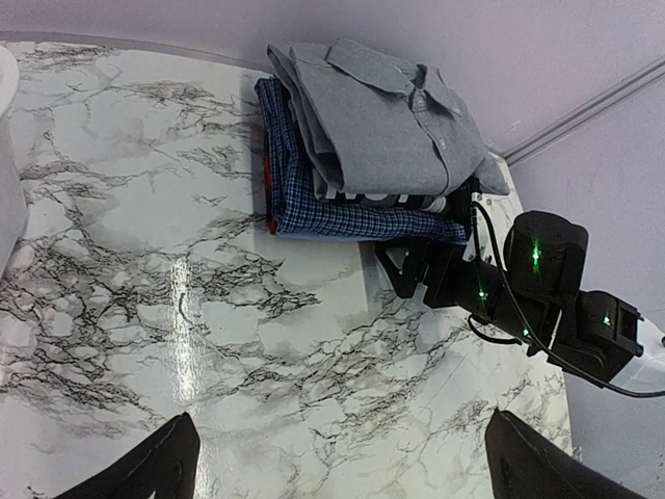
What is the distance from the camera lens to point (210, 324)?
11.81 inches

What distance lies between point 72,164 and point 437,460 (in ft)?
1.735

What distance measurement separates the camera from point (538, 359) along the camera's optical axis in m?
0.570

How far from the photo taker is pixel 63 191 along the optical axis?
257 mm

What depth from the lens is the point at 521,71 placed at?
0.512 metres

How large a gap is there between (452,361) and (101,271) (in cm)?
42.6

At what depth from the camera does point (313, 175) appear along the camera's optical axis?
0.300m

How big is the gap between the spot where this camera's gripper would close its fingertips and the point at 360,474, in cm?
28.9

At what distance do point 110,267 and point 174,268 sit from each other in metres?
0.060

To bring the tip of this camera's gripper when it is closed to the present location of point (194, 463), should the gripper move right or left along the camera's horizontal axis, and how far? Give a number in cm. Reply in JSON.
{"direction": "left", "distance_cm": 4.5}

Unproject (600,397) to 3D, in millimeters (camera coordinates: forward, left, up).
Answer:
(574, -567, -307)

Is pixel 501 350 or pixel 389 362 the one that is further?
pixel 501 350

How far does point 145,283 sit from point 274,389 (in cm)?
15.4

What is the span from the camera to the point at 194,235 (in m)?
0.319

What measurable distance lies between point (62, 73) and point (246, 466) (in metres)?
0.465

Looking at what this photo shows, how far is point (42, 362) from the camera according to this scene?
20.7cm

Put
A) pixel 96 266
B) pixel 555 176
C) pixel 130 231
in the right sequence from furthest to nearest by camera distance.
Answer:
pixel 555 176 > pixel 130 231 > pixel 96 266

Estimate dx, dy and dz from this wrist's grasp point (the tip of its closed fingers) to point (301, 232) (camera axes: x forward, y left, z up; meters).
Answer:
(0.223, 0.035, 0.075)

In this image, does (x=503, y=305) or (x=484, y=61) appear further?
(x=484, y=61)

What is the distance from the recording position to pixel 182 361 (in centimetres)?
27.5

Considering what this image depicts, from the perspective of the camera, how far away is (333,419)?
32.9 cm

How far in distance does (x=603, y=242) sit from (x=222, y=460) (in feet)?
2.556

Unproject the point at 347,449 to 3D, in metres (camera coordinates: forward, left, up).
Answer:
(0.325, -0.009, -0.199)

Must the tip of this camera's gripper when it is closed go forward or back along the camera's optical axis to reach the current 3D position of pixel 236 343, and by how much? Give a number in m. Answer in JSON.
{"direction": "forward", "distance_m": 0.214}

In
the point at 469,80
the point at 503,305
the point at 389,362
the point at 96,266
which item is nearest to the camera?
the point at 96,266

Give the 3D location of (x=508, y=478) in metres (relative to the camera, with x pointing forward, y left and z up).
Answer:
(0.077, -0.048, -0.062)

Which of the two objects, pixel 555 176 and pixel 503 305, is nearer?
pixel 503 305
